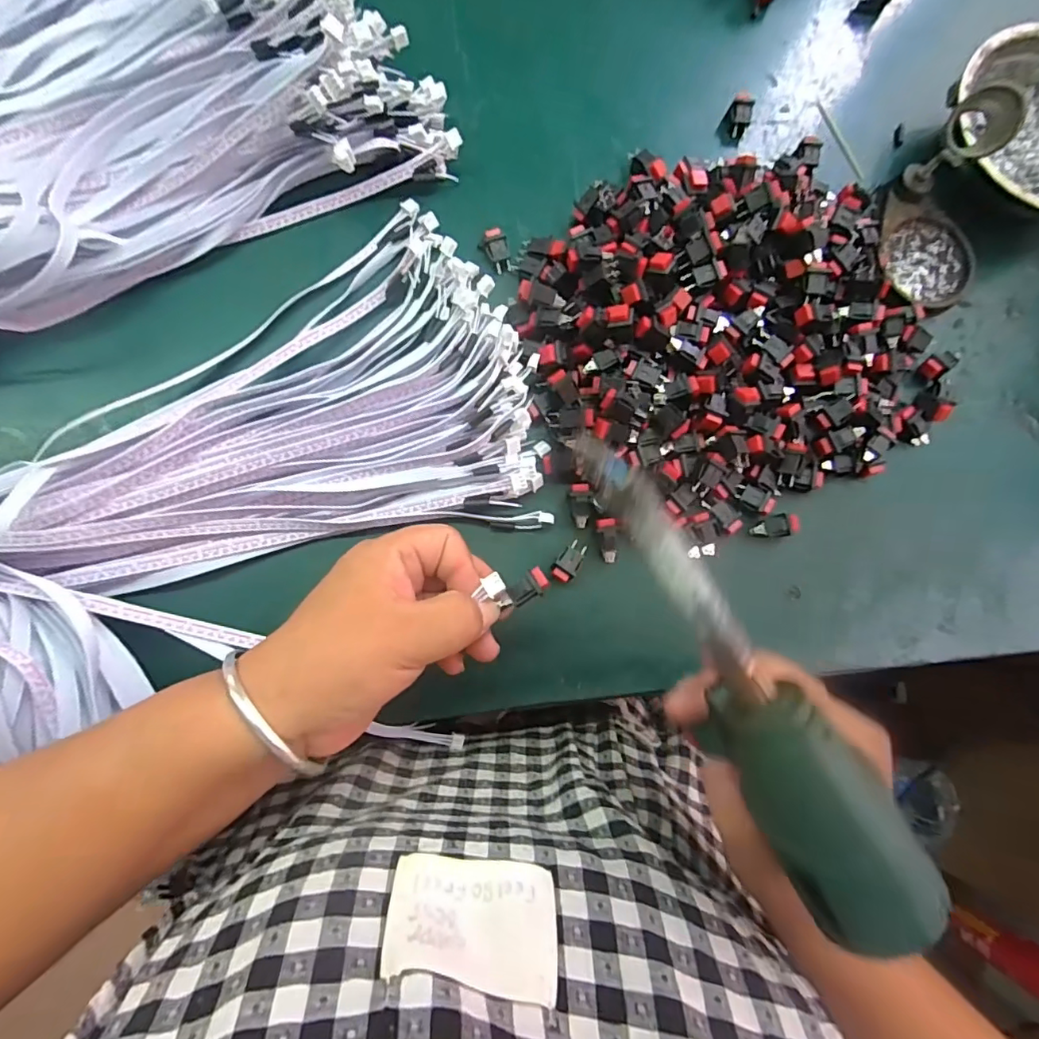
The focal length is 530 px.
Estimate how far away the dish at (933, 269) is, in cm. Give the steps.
Edges: (927, 215), (927, 311)
Real span ≈ 6.4 cm
Apparent span = 311 - 215 = 96 px
Depth = focal length * real span / apparent span = 530 * 6.4 / 96 = 35.3 cm
